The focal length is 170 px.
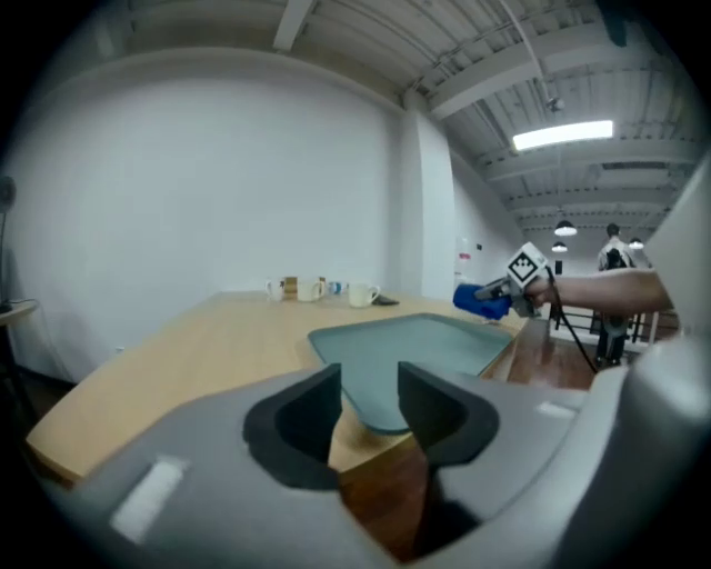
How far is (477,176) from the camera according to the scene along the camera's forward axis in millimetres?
2086

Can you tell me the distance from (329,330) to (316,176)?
1057 mm

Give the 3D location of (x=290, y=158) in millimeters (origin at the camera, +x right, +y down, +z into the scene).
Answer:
(-453, -792, 875)

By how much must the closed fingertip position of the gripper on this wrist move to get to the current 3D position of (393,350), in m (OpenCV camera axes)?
(0.044, 0.058, 0.145)

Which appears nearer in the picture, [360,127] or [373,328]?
[373,328]

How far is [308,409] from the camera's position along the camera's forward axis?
0.220 ft

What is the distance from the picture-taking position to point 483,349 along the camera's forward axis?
0.238 meters

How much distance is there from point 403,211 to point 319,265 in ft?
2.762

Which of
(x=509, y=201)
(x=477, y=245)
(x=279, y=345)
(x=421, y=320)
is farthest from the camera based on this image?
(x=509, y=201)

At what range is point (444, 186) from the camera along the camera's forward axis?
1303mm

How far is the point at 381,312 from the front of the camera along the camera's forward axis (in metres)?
0.505

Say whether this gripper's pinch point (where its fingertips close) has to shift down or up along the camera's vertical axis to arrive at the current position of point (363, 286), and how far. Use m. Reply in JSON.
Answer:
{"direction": "up", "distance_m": 0.039}

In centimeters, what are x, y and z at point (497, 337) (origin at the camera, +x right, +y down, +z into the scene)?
(27.7, 11.3, 27.6)

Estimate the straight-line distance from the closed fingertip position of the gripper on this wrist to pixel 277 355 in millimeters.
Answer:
180

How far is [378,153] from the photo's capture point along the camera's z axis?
47.15 inches

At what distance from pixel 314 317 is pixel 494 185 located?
13.368ft

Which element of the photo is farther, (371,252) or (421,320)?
(371,252)

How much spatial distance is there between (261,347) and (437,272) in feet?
4.271

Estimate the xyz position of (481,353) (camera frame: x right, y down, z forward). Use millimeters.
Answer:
(196, 118, 225)

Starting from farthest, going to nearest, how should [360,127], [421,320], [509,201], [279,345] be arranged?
[509,201]
[360,127]
[421,320]
[279,345]

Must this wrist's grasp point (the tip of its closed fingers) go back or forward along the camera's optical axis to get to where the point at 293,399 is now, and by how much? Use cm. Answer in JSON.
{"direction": "back", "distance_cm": 5.1}

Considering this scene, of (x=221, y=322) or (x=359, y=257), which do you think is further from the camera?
(x=359, y=257)

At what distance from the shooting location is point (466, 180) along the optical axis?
1.984 meters

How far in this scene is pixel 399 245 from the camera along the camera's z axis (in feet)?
4.460

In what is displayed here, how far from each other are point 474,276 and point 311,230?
2324 mm

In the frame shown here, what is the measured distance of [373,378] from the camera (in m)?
0.181

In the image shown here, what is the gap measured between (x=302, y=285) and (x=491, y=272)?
3.176m
